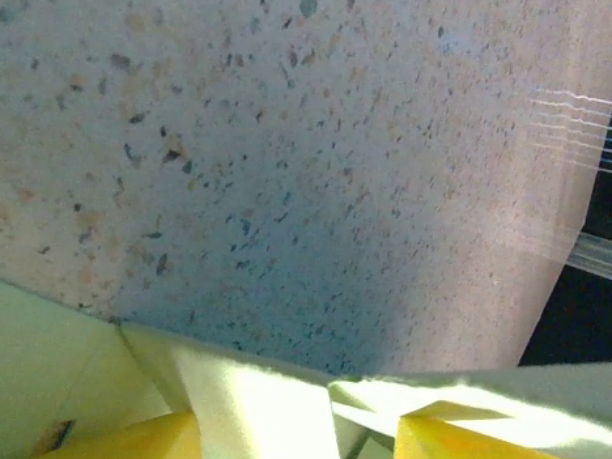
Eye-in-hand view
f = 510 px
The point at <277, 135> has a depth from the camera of 4.0 inches.
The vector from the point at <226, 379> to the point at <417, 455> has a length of 1.3 inches.
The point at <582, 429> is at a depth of 2.9 inches.
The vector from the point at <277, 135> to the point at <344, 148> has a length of 1.0 inches.
